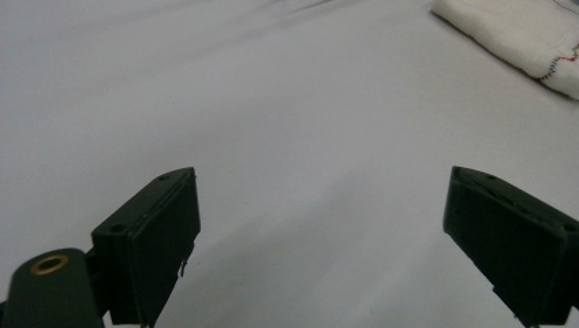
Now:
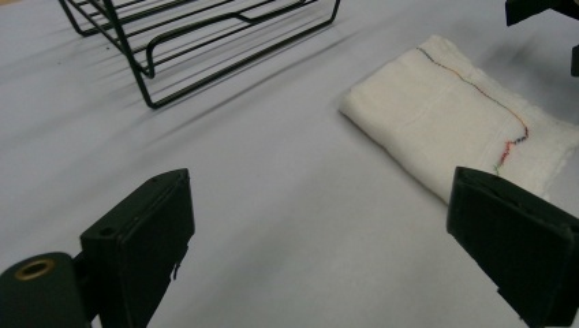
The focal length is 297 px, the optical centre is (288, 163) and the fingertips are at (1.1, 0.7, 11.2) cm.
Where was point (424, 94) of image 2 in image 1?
out of view
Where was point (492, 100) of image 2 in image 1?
[565, 8]
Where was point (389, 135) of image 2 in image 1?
[478, 22]
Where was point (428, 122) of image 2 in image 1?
[512, 15]
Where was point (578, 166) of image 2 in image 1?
out of view
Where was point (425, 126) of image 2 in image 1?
[510, 17]
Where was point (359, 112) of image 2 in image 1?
[451, 8]
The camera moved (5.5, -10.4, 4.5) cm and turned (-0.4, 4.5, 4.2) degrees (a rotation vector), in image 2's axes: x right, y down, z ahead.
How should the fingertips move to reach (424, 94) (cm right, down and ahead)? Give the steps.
In image 1: out of view, so can't triangulate
Depth ≈ 21.7 cm
Right of the camera = (x - centre x) · depth / focal length = (424 - 288) · 21.7 / 297 = 9.9 cm
Down from the camera = (y - centre y) · depth / focal length = (94 - 163) · 21.7 / 297 = -5.0 cm
From the fingertips = (right, down, depth) - fingertips = (9.9, -5.0, 21.7) - (1.1, 0.7, 11.2) = (8.8, -5.7, 10.5) cm
Would closing now pinch that exact spot? no
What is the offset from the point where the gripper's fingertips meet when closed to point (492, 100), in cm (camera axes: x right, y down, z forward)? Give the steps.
In image 1: (565, 8)
Lens distortion: small
Without the rotation = (565, 8) rotated by (0.4, -4.5, -4.2) degrees = (514, -2)
Shift in y = -2 - 100 = -102 px
Pixels from centre = -2 - 163 = -165 px
Depth = (focal length · move down - pixels from centre · move ahead) / shift = (297 · (-10.4) - (-165) · 4.5) / (-102) = (-3088.8 - (-742.5)) / (-102) = -2346.3 / (-102) = 23.0 cm
Right of the camera ≈ 16.0 cm
Down from the camera ≈ -4.9 cm
From the fingertips = (right, down, depth) - fingertips = (16.0, -4.9, 23.0) - (1.1, 0.7, 11.2) = (14.9, -5.6, 11.8) cm
Would closing now pinch that exact spot? no
